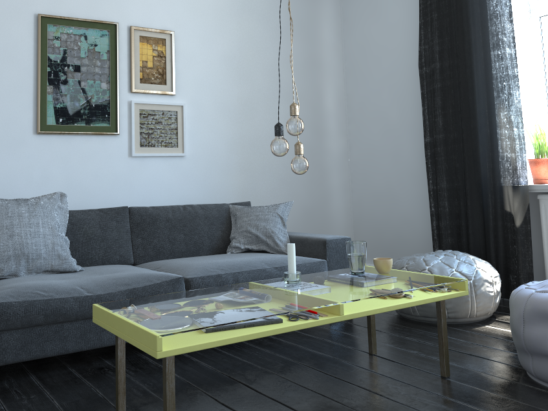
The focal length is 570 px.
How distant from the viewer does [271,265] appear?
11.1 ft

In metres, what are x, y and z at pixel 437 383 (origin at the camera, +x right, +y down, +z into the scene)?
(0.66, 0.71, 2.45)

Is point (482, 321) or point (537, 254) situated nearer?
point (482, 321)

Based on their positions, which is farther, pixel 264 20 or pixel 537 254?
pixel 264 20

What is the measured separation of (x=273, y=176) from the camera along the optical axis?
477cm

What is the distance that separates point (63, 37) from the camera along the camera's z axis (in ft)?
12.3

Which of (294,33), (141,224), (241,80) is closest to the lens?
(141,224)

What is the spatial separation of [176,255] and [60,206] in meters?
0.84

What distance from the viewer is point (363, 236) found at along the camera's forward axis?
517 cm

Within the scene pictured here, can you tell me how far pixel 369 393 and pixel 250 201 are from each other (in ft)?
8.13

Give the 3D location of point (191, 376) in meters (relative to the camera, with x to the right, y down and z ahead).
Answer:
(-0.37, 0.74, 2.62)

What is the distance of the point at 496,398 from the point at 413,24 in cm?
314

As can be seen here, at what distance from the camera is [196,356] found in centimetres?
290

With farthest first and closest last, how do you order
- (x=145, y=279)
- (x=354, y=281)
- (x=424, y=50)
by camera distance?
1. (x=354, y=281)
2. (x=424, y=50)
3. (x=145, y=279)

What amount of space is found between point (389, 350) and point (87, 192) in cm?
223

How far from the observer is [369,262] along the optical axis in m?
5.12

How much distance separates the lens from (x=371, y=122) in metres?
4.99

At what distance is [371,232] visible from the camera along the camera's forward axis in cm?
508

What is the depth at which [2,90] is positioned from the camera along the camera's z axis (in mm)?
3556

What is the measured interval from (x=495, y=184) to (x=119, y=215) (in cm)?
250

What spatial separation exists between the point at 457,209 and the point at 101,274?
2495mm

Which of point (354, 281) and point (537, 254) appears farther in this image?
point (354, 281)

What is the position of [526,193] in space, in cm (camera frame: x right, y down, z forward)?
(163, -9, 375)
